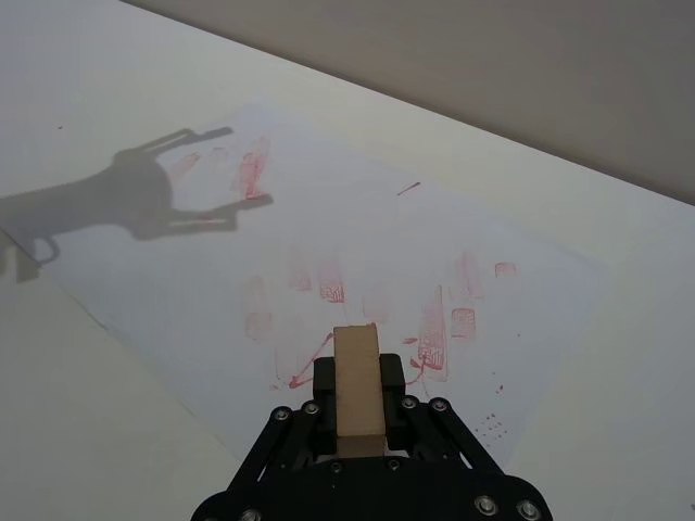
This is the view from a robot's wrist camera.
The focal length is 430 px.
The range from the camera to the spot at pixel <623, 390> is 0.21 m.
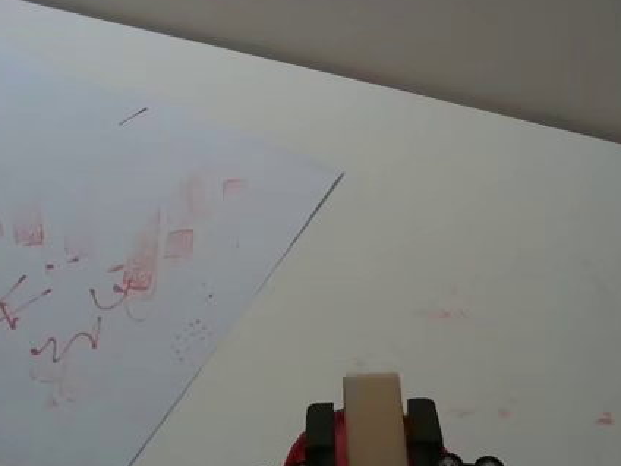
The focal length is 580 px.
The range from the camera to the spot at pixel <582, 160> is 0.35 m.
